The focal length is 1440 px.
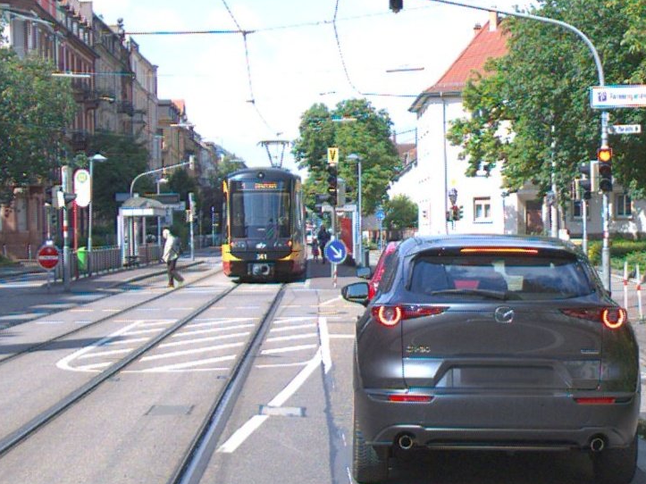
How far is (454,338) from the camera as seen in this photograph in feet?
27.7

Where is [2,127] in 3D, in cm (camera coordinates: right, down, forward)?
(-1552, -532, 7156)

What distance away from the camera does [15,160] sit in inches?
2810

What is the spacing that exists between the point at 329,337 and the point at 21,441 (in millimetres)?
10701

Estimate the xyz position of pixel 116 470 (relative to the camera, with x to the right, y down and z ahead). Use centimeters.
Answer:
(-135, 143, 964)

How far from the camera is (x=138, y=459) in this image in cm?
1007

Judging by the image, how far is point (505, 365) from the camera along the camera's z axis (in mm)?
8501

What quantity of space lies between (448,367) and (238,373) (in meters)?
7.93

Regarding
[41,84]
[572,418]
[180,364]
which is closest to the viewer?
[572,418]

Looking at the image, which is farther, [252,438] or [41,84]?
[41,84]

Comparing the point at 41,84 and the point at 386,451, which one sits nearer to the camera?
the point at 386,451

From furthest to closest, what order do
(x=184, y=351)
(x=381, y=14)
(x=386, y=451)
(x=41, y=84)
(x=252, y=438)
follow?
(x=41, y=84)
(x=381, y=14)
(x=184, y=351)
(x=252, y=438)
(x=386, y=451)

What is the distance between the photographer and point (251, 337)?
21.6 metres

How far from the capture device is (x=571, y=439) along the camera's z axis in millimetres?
8330

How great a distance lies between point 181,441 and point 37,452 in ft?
3.40

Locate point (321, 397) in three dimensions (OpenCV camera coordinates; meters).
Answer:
(-0.01, 1.47, 14.33)

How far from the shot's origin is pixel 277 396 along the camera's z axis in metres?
13.9

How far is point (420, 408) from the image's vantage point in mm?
8379

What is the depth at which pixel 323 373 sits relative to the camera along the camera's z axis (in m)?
16.1

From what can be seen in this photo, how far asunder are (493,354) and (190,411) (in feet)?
16.3

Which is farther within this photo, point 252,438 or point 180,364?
point 180,364

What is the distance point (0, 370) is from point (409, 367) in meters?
9.90

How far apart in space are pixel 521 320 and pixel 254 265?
36152mm
